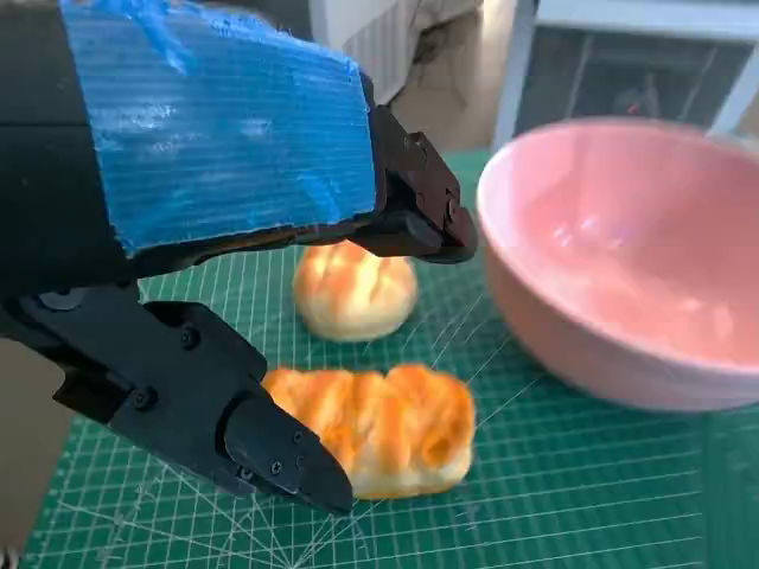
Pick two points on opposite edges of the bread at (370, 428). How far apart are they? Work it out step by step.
True span ~ 5.9 cm
Edges: (368, 373), (373, 498)
Span in the image = sqrt((373 - 368)**2 + (498 - 373)**2) = 125 px
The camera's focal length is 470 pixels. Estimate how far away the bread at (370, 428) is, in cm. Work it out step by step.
Depth = focal length * true span / span in the image = 470 * 5.9 / 125 = 22.2 cm
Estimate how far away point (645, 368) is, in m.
0.183
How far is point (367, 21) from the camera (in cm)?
163.5
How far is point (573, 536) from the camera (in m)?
0.217
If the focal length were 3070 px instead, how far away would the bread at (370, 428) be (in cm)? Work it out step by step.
Depth = focal length * true span / span in the image = 3070 * 5.9 / 125 = 144.9 cm
